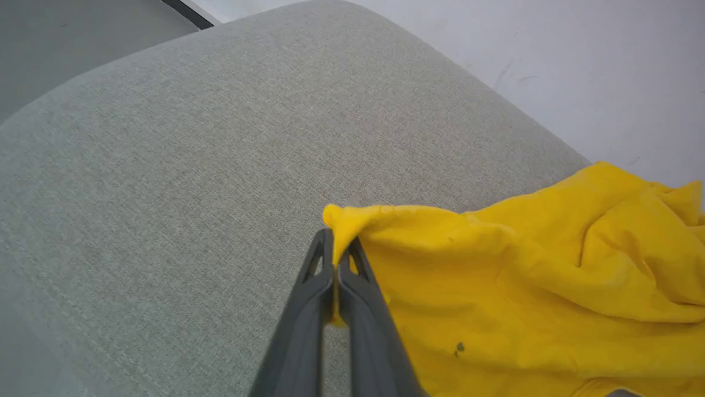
Question: Give me the depth of the surface at (549, 291). Report lengths in inches. Number only.
Answer: 7.8

Question: What is the distance between the surface at (228, 173) and the surface at (381, 58), measured point to point? Report lengths in inches. Number only.
Answer: 9.4

Question: Checking: how far is the surface at (228, 173) from my camera right now? Report lengths in inches. Number only.
Answer: 8.1

Question: depth from camera for the surface at (360, 202)
Report lengths in inches. Number only.
Answer: 8.5

